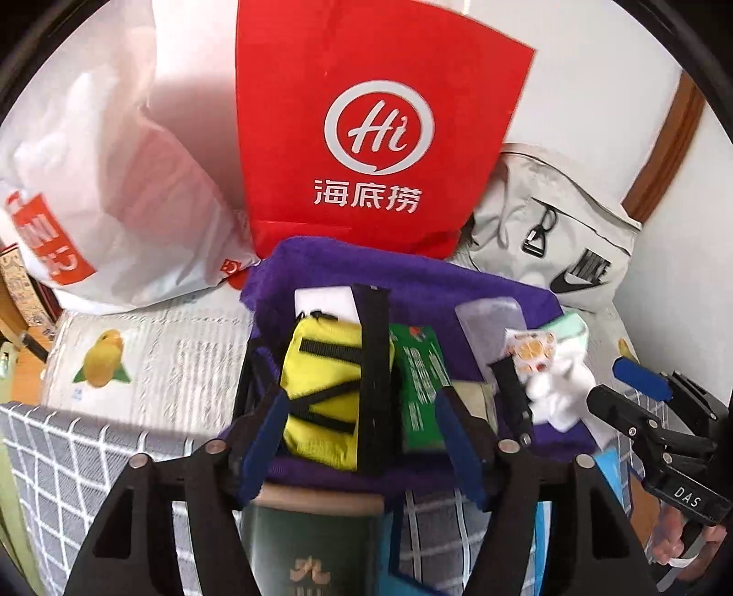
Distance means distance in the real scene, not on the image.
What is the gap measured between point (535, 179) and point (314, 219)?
0.25 m

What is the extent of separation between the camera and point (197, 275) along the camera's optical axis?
0.23 metres

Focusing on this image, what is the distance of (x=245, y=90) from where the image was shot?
143 mm

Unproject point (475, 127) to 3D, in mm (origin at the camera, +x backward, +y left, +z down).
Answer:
(-180, -94, -158)

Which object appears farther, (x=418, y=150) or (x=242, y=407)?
(x=418, y=150)

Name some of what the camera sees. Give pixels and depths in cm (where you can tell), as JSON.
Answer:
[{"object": "purple towel", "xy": [412, 275], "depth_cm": 28.7}, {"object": "dark box", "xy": [312, 546], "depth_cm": 11.2}, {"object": "yellow pouch", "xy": [321, 367], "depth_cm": 19.3}, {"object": "green packet", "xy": [419, 381], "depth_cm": 21.3}, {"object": "red paper bag", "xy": [367, 138], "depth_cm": 18.9}, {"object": "white plastic bag", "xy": [115, 206]}]

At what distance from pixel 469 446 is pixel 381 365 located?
11.0 cm

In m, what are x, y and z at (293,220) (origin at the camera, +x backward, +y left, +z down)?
(-0.257, 0.066, -0.095)

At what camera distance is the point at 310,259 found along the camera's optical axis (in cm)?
27.0

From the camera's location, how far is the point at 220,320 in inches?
9.65

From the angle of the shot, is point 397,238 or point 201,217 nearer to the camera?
point 201,217

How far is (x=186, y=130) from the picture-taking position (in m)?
0.23

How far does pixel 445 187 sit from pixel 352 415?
21.0cm

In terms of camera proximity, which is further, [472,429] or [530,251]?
[530,251]

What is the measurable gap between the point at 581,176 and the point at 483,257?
0.18 metres

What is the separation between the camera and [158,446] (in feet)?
0.51

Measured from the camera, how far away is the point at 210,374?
0.22 meters

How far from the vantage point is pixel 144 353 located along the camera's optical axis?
208 mm
